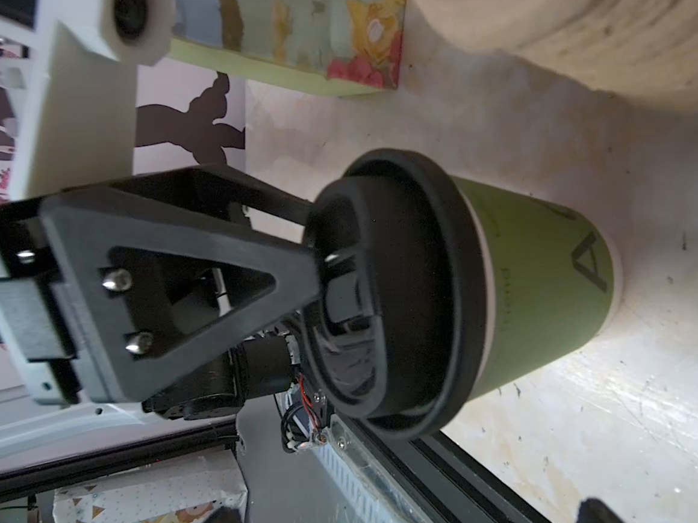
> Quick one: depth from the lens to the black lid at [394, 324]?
It's roughly 10.2 cm from the lens.
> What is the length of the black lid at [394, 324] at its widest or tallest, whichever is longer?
8.1 cm end to end.
